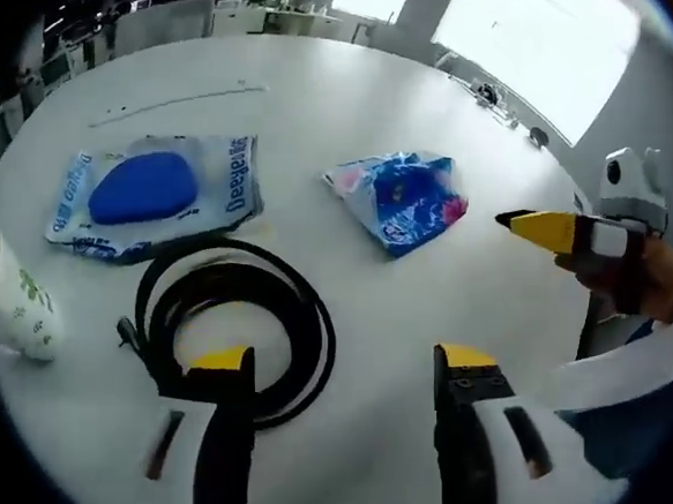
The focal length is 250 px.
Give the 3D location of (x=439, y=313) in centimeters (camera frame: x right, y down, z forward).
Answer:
(7.9, 4.8, 17.3)

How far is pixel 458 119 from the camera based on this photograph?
18.74 inches

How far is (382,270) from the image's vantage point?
18.2cm

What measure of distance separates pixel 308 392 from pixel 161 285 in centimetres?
11.5

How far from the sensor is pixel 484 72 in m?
1.414

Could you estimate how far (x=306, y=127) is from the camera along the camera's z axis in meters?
0.262

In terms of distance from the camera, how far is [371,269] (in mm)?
179

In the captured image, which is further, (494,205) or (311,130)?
(494,205)

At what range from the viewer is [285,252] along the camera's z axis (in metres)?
0.168

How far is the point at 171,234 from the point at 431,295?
0.198m

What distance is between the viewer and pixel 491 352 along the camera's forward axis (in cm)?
16.4

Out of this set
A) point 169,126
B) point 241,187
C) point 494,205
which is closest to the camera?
point 241,187

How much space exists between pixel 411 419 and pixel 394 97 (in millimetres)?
516

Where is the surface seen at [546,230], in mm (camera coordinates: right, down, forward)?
(138, -13, 115)

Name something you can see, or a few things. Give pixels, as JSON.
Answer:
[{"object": "black cable coil", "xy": [236, 325]}]

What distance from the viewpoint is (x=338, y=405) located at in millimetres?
123

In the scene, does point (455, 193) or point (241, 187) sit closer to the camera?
point (241, 187)

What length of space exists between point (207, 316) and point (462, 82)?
160.1 centimetres
